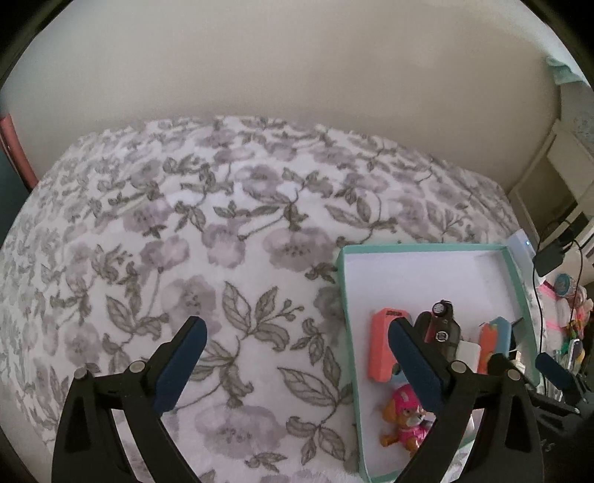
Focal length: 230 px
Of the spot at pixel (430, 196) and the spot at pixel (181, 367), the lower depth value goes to the spot at pixel (181, 367).
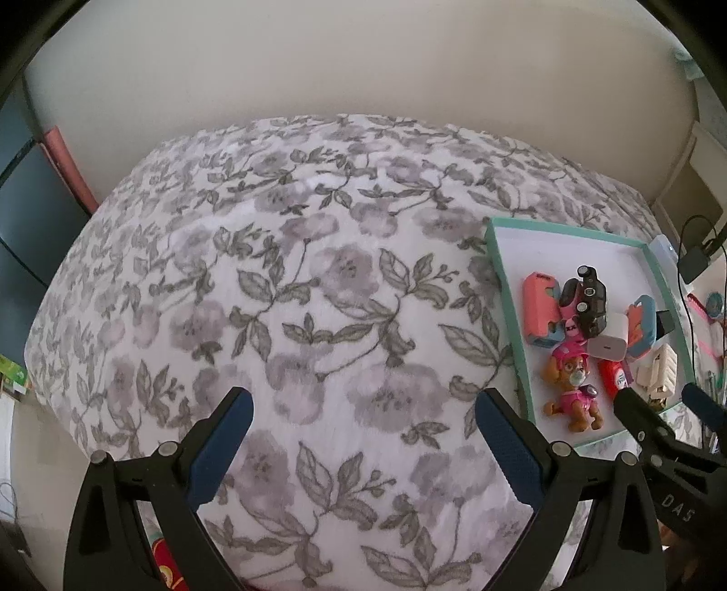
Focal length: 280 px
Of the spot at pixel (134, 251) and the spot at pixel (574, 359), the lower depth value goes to the spot at pixel (574, 359).
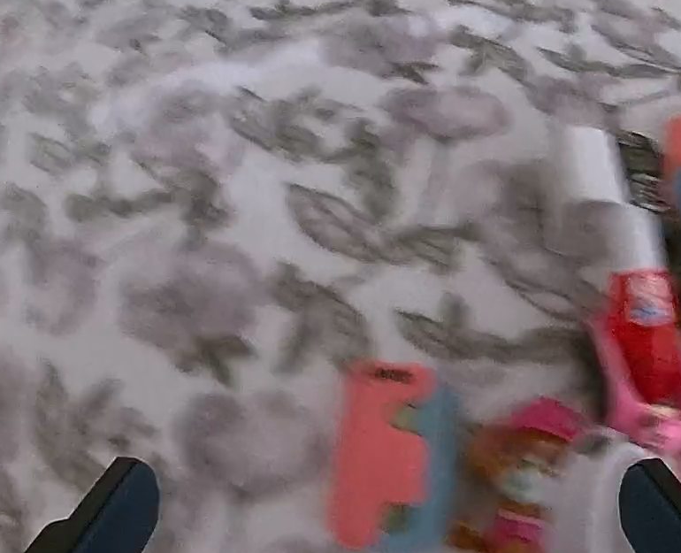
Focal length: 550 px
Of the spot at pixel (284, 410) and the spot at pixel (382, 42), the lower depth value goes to the spot at pixel (284, 410).
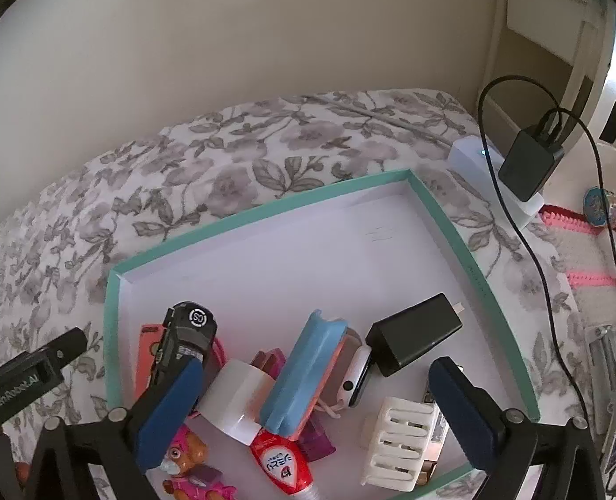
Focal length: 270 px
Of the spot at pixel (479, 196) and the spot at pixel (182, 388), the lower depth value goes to the spot at pixel (182, 388).
